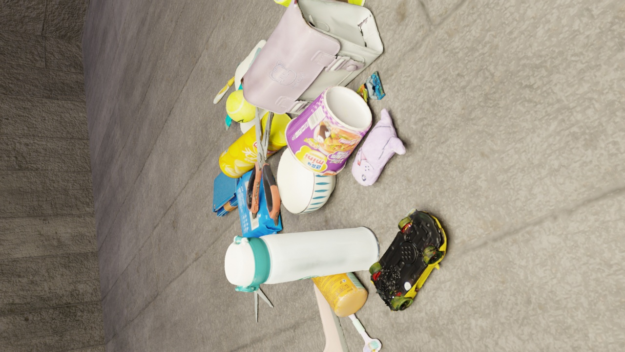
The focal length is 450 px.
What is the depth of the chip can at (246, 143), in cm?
91.1
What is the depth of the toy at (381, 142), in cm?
63.9
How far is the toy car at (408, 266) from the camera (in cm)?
58.6
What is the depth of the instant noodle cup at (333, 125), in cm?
66.8
